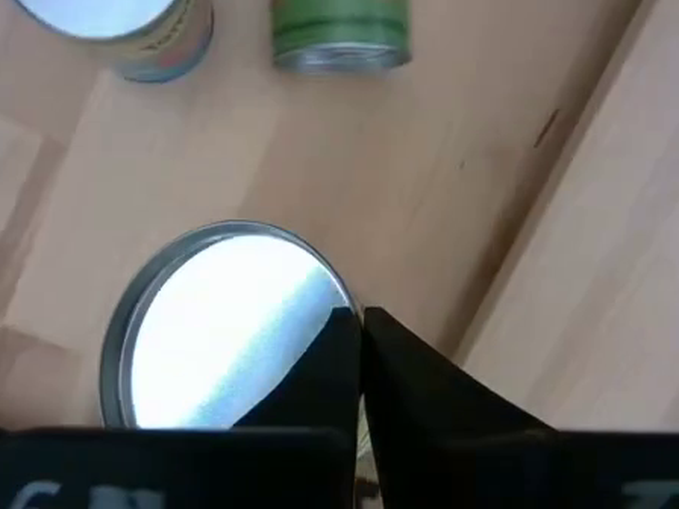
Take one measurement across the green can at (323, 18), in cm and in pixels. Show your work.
True span ≈ 6.2 cm
Edges: (272, 18), (408, 18)
Apparent span = 408 - 272 = 136 px
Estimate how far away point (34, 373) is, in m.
0.28
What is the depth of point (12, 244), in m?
0.26
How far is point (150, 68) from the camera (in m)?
0.22
